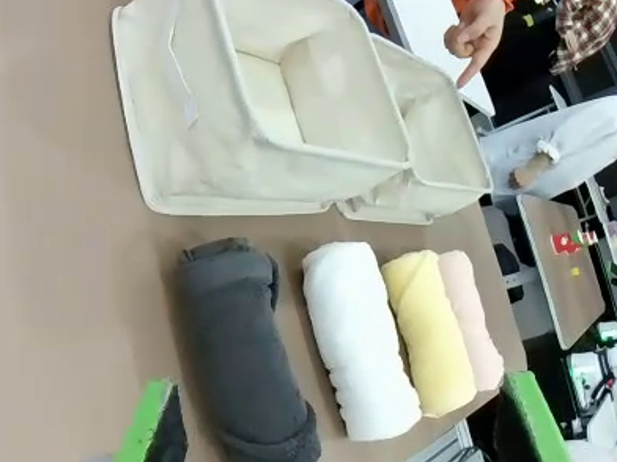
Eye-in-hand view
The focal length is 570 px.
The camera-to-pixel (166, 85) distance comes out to 46.6 cm.
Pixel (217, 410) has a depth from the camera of 43.1 cm.
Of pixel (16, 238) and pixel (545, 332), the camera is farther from pixel (545, 332).
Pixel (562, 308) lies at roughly 198.0 cm from the camera.
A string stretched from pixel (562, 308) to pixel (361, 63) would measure 166.3 cm.
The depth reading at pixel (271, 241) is 60.0 cm.
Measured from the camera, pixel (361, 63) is 66.4 cm away.
